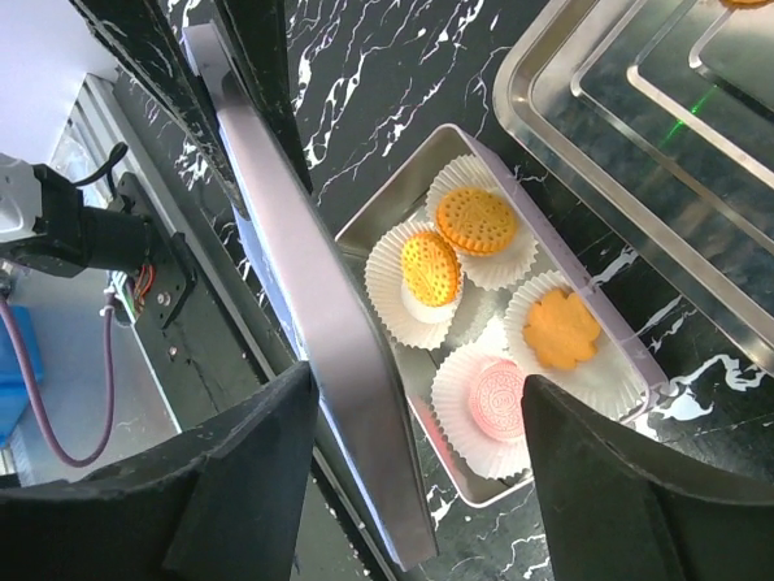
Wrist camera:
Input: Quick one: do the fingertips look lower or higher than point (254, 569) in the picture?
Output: higher
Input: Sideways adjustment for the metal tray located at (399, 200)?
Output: left by 1.2 cm
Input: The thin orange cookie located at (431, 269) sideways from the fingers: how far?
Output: right by 0.9 cm
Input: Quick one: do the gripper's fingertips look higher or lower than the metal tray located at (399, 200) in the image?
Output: lower
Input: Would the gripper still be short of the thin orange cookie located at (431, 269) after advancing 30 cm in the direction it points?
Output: no
